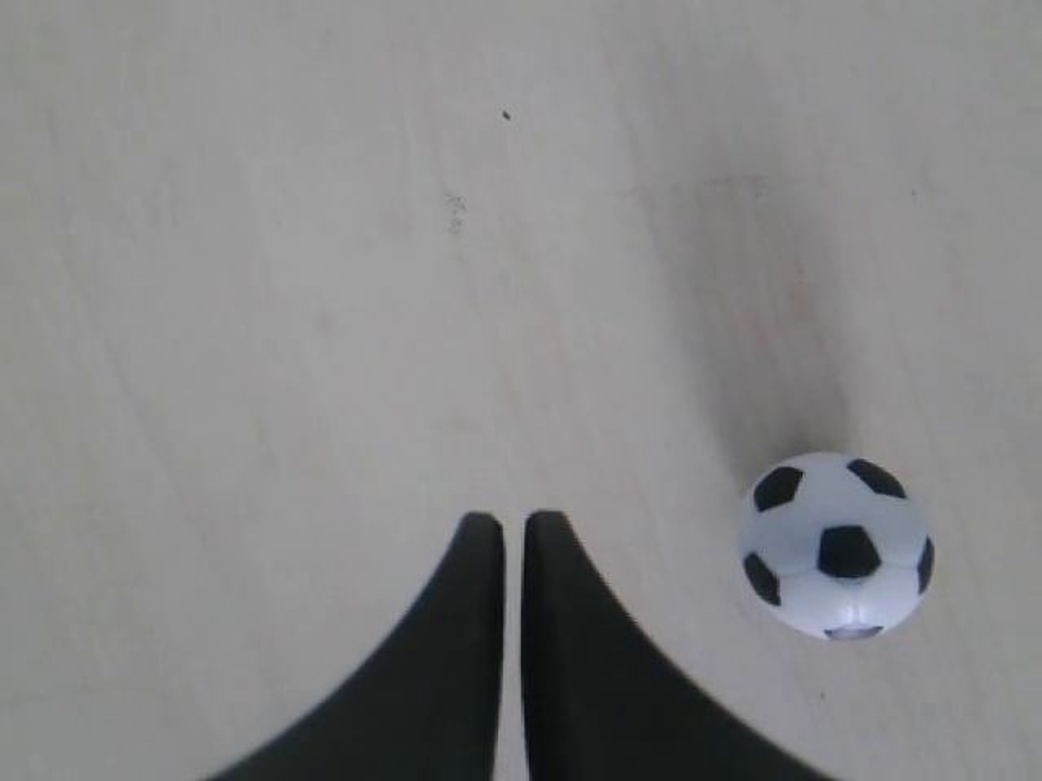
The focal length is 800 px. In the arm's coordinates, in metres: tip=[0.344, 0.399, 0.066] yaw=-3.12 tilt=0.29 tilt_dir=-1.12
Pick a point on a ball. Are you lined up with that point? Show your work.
Ball: at (834, 545)
Where the gripper would land: (545, 472)
Gap right in the image: about 0.053 m
Gap up in the image: about -0.002 m
Image right, in the arm's axes = (cos(yaw), sin(yaw)) = (cos(-3.12), sin(-3.12)) = (-1.000, -0.022)
Image up, in the arm's axes = (-sin(yaw), cos(yaw)) = (0.022, -1.000)
Move = gap right * image right + gap up * image up = 0.053 * (-1.000, -0.022) + (-0.002) * (0.022, -1.000) = (-0.053, 0.001) m
Target = tip + move = (0.344, 0.399) + (-0.053, 0.001) = (0.291, 0.400) m
Distance to move = sqrt((-0.053)^2 + 0.001^2) = 0.053 m
Lined up (within 0.02 m)? 0.053 >= 0.02, so no
